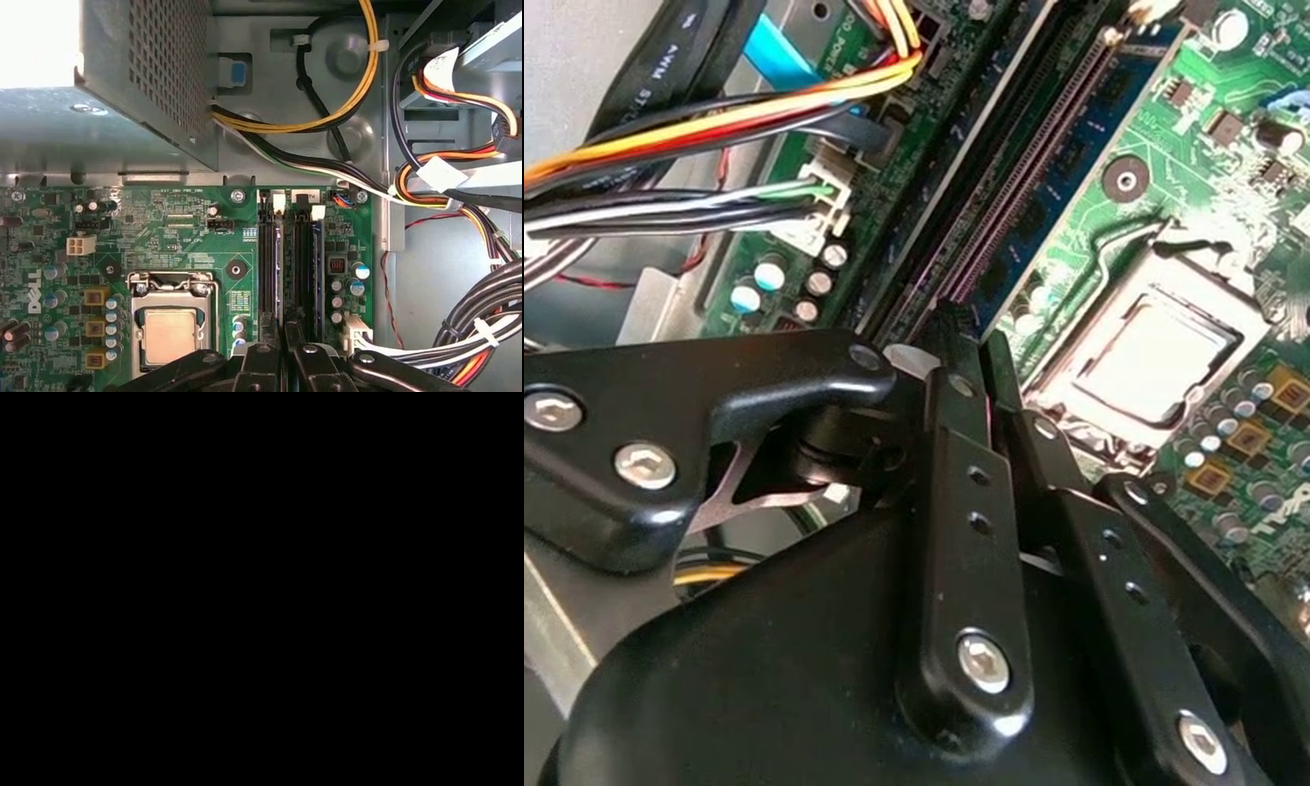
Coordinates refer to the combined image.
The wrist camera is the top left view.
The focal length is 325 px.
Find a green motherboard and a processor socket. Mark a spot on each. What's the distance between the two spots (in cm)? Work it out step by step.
Green motherboard: pixel (189, 222), depth ≈ 19.2 cm
Processor socket: pixel (167, 331), depth ≈ 18.5 cm
Gap across the image ≈ 6.4 cm
Depth gap = 19.2 − 18.5 = 0.7 cm
Distance = √(gap across the image² + depth gap²) = √(6.4² + 0.7²) = 6.4 cm
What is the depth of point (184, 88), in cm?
11.9
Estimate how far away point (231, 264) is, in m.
0.190
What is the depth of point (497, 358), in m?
0.207
